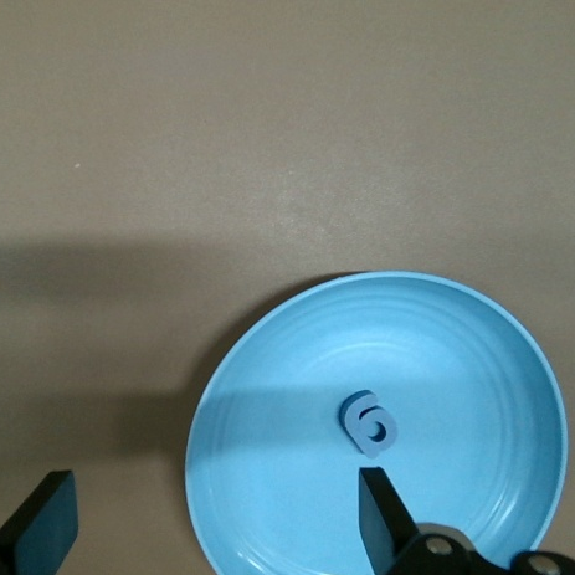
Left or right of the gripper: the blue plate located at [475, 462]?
Easy: right.

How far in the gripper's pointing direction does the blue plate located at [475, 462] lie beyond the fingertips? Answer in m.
Roughly 0.097 m ahead of the tips.

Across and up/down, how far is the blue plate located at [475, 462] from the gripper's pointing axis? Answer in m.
Move the gripper 0.137 m right and 0.042 m down.

